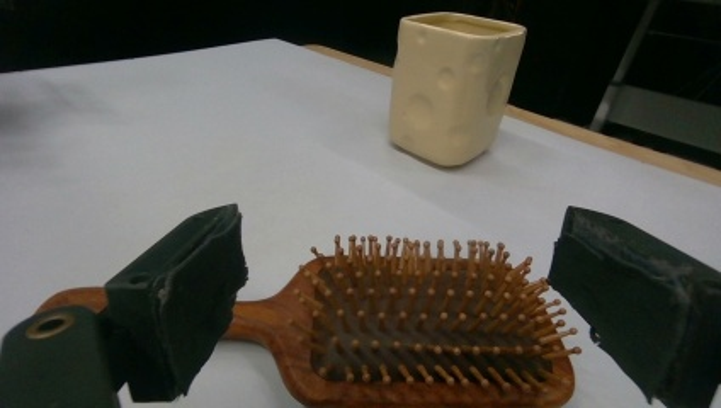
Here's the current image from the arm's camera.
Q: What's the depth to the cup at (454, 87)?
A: 27.7cm
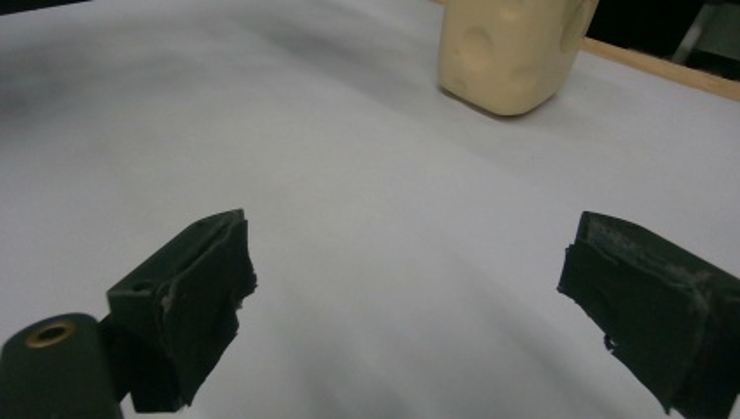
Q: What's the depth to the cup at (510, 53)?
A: 24.4cm
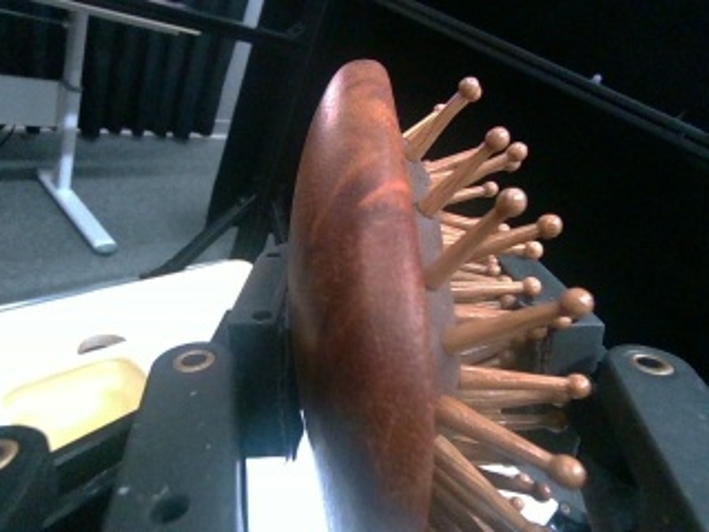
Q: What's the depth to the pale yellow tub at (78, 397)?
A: 27.7cm
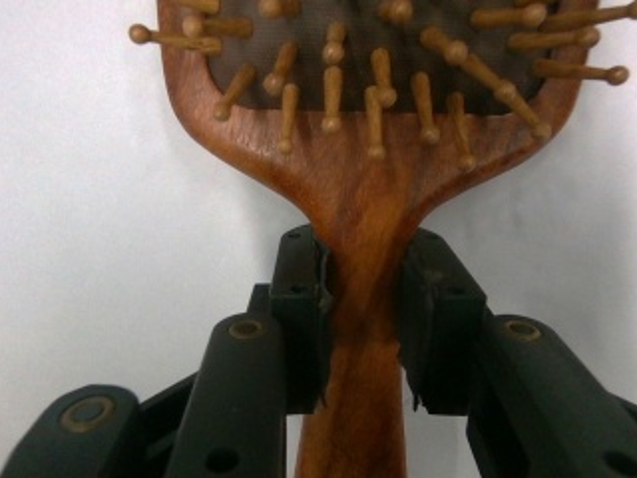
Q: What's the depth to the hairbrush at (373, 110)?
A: 6.9cm
